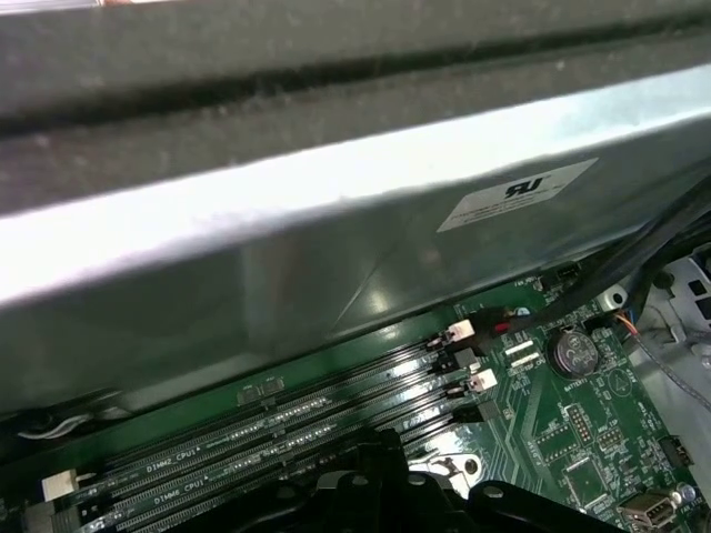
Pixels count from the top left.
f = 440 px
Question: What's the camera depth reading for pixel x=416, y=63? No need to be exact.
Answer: 3 cm

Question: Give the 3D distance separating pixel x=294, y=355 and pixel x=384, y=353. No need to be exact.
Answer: 4 cm

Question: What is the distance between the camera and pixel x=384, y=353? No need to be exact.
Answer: 18 cm

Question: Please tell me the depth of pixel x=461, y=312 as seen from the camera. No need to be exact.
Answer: 19 cm

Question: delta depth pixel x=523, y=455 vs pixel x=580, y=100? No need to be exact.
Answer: 14 cm

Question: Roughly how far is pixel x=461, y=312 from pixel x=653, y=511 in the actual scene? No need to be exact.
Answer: 11 cm

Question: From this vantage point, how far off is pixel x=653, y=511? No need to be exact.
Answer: 17 cm

